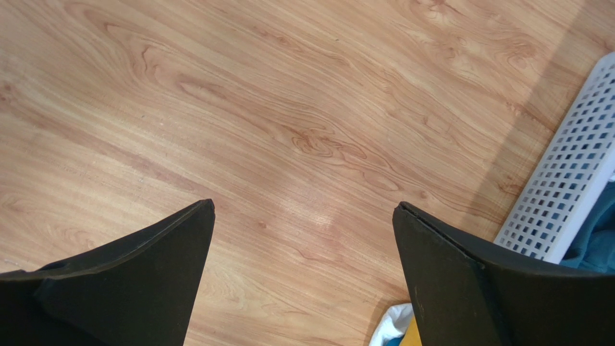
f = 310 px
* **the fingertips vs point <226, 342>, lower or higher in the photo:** higher
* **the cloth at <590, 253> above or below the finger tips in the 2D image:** below
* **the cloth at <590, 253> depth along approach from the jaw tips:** 1.6in
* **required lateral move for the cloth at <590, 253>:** right
